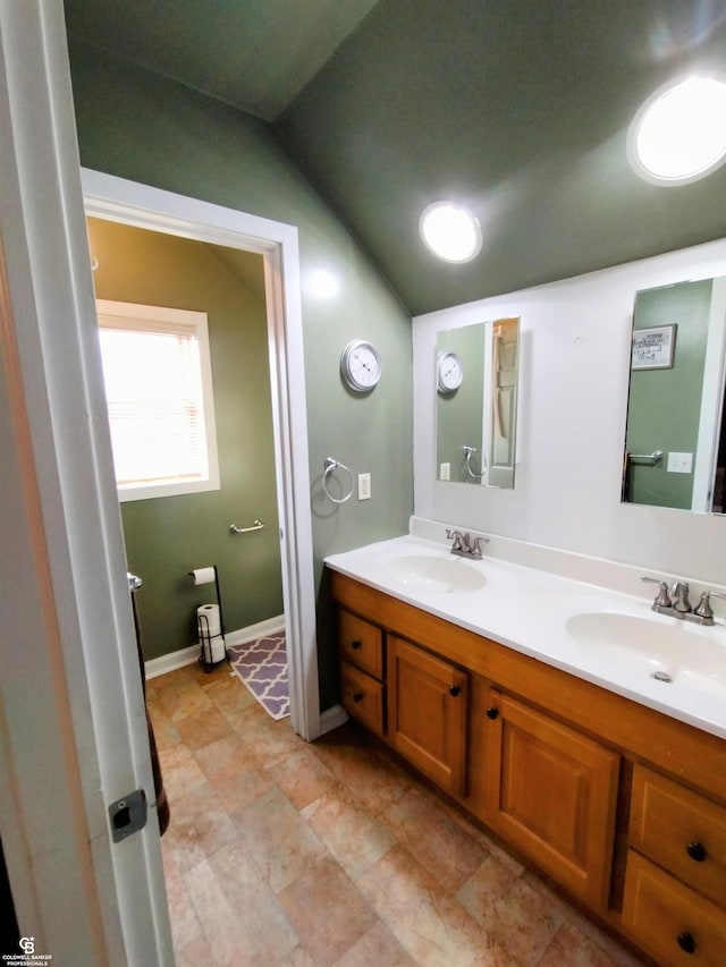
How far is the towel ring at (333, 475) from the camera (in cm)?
184.7
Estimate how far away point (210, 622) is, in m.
2.48
